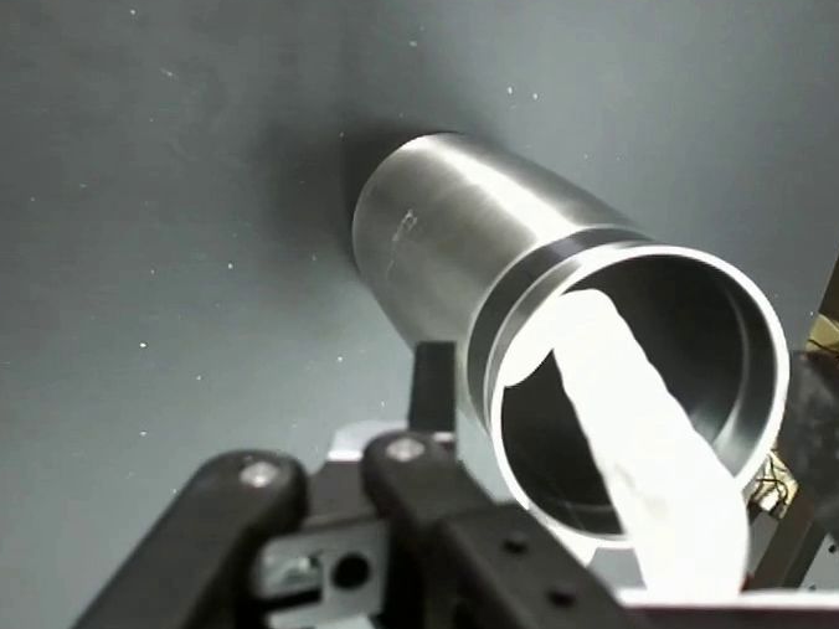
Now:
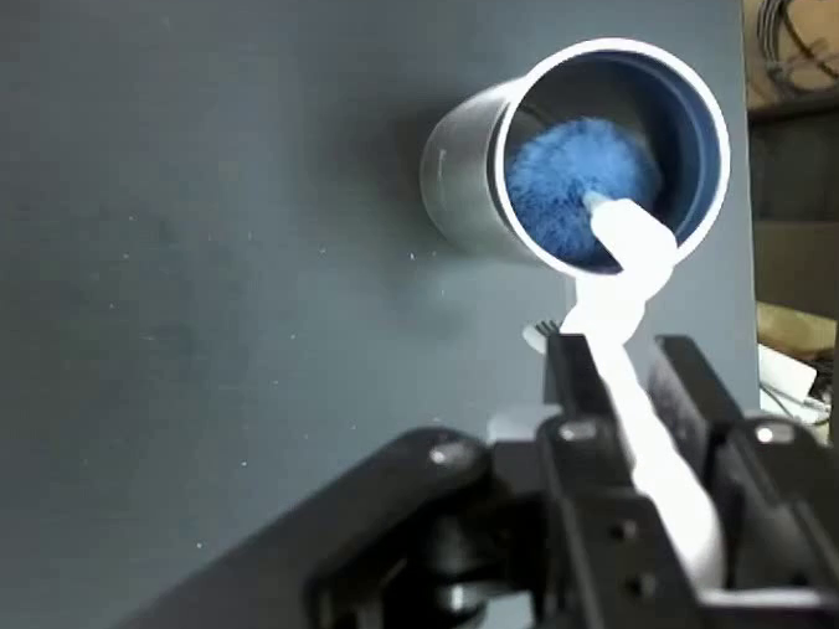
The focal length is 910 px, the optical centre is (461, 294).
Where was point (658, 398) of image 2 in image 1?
moved
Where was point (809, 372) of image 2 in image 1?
hidden
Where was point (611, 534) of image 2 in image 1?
on the gripper
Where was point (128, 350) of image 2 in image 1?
[125, 72]
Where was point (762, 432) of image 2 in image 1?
on the gripper
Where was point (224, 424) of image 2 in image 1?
[214, 208]
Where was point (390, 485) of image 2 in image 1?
on the gripper
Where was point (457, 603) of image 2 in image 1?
on the gripper
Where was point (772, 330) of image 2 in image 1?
hidden
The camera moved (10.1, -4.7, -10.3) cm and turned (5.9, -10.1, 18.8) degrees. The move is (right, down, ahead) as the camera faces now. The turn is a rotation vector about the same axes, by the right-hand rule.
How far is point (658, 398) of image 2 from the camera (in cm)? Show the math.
Match in image 1: it moved, so can't triangulate
Depth by eye: about 16.4 cm
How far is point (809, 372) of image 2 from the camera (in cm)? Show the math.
Match in image 1: hidden, so can't triangulate
Depth by eye: about 133.7 cm
